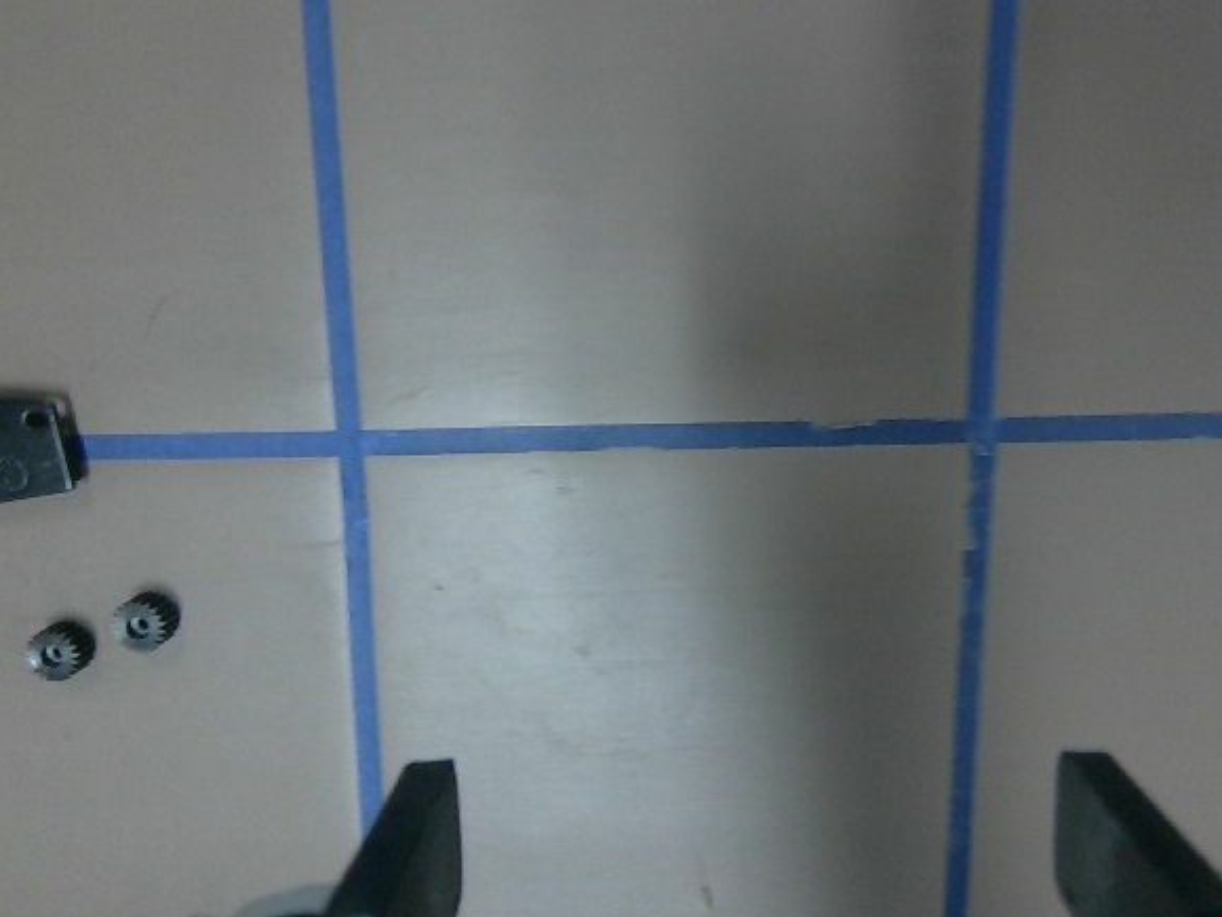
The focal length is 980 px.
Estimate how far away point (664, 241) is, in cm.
36.2
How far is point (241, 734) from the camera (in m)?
0.40
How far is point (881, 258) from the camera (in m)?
0.36
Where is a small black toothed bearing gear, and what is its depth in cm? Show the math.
Pixel: (144, 620)
Opposite edges: (132, 600), (161, 644)
Apparent span = √((161 − 132)² + (644 − 600)²) = 53 px
Actual span ≈ 2.1 cm
Distance = focal length × actual span / apparent span = 980 × 2.1 / 53 = 38.8 cm
